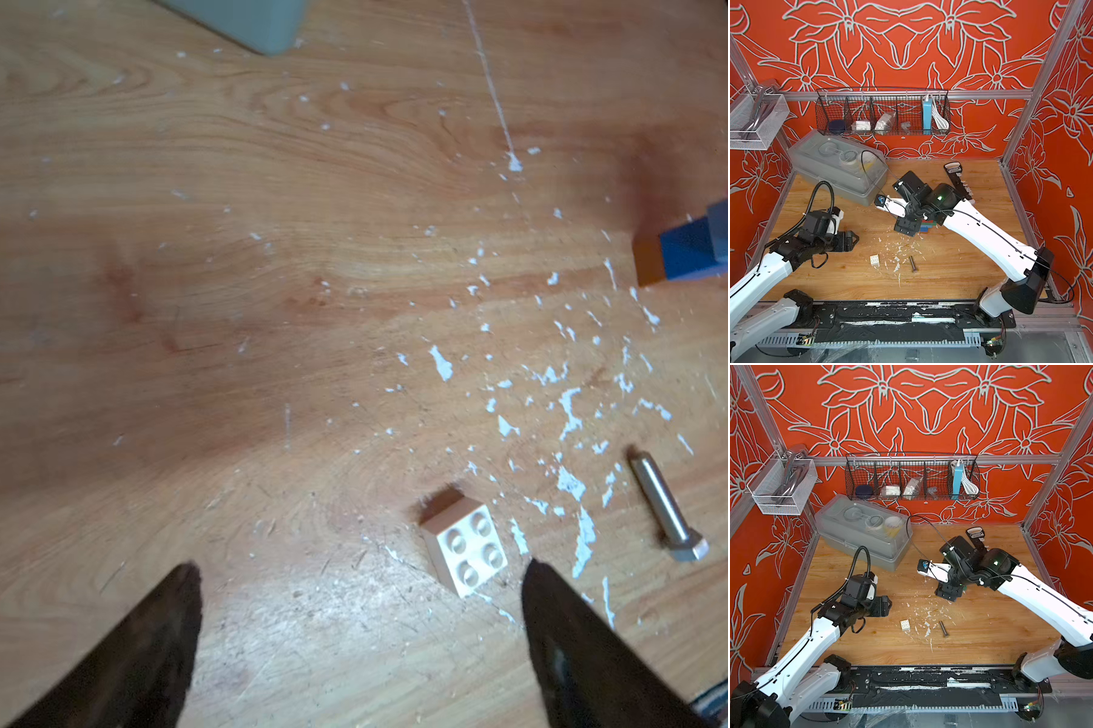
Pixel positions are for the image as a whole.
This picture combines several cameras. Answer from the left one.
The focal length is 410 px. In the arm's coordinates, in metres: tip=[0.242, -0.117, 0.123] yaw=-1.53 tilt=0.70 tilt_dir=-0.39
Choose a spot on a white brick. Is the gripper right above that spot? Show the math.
White brick: pixel (464, 548)
Spot straight below the gripper: (281, 500)
Gap right in the image ≈ 0.087 m
Gap up in the image ≈ -0.023 m
Image right, in the arm's axes = (cos(yaw), sin(yaw)) = (cos(-1.53), sin(-1.53)) = (0.041, -0.999)
Image up, in the arm's axes = (-sin(yaw), cos(yaw)) = (0.999, 0.041)
Move = gap right * image right + gap up * image up = 0.087 * (0.041, -0.999) + (-0.023) * (0.999, 0.041) = (-0.019, -0.088) m
New position = tip + move = (0.242, -0.117) + (-0.019, -0.088) = (0.223, -0.205) m
Distance to move = sqrt((-0.019)^2 + (-0.088)^2) = 0.090 m
Lined up (within 0.02 m)? 0.090 >= 0.02, so no
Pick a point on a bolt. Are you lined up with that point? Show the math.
Bolt: pixel (665, 504)
Spot straight below the gripper: (281, 500)
Gap right in the image ≈ 0.243 m
Gap up in the image ≈ -0.016 m
Image right, in the arm's axes = (cos(yaw), sin(yaw)) = (cos(-1.53), sin(-1.53)) = (0.041, -0.999)
Image up, in the arm's axes = (-sin(yaw), cos(yaw)) = (0.999, 0.041)
Move = gap right * image right + gap up * image up = 0.243 * (0.041, -0.999) + (-0.016) * (0.999, 0.041) = (-0.006, -0.243) m
New position = tip + move = (0.242, -0.117) + (-0.006, -0.243) = (0.236, -0.360) m
Distance to move = sqrt((-0.006)^2 + (-0.243)^2) = 0.243 m
Lined up (within 0.02 m)? 0.243 >= 0.02, so no
